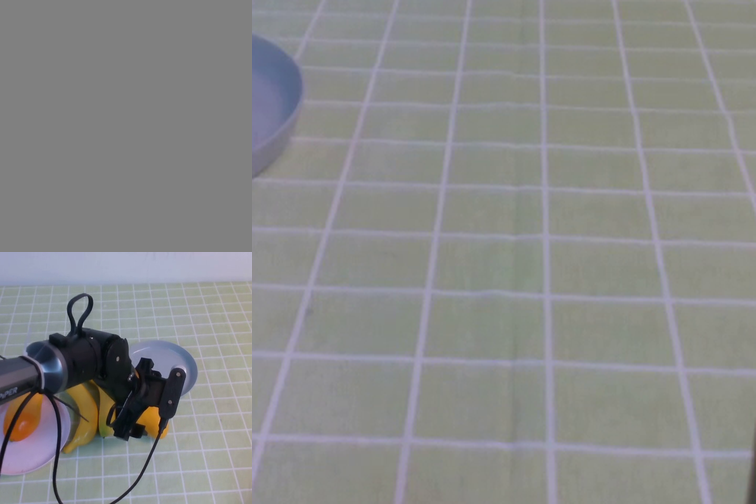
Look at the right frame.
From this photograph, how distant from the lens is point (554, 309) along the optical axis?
0.355 m

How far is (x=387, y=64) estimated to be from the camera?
0.528 m

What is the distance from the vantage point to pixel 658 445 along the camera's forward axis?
300mm

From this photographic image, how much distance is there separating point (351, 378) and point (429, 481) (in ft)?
0.179

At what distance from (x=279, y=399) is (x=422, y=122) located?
20.9 cm

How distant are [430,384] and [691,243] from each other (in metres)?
0.147

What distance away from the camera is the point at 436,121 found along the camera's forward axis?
0.475 metres

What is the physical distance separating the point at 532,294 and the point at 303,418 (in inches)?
4.28

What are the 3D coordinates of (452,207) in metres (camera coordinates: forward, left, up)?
(0.409, 0.024, 0.020)

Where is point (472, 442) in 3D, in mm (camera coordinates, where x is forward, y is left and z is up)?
(295, 10, -65)

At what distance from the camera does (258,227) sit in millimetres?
387

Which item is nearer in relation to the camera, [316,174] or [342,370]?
[342,370]

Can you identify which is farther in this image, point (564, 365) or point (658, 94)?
point (658, 94)

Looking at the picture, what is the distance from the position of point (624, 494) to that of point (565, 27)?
1.238 ft

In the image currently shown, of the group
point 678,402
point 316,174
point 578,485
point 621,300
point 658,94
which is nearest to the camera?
point 578,485

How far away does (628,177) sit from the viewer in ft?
1.445

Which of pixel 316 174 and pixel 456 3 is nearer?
pixel 316 174

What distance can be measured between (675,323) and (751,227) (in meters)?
0.085

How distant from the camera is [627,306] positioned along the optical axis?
36.0 centimetres

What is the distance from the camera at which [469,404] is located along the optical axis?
309 millimetres

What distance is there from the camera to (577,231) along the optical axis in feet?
1.315

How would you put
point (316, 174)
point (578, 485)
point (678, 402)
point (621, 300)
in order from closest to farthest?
point (578, 485) → point (678, 402) → point (621, 300) → point (316, 174)

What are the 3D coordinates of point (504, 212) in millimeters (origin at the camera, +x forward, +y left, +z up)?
(409, 0, 18)
